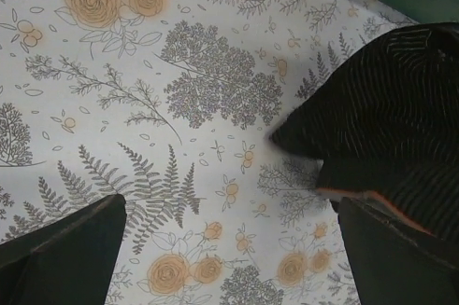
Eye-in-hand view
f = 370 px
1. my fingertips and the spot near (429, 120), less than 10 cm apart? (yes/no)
no
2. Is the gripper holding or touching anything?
No, its two jaws are open with nothing held between them.
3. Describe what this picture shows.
An open dark gripper is over a pale surface printed with ferns, leaves and orange flowers, with a dark striped piece of fabric with an orange edge on the right.
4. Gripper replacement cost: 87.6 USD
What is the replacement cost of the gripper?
87.6 USD
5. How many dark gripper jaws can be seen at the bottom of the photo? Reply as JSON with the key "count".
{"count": 2}
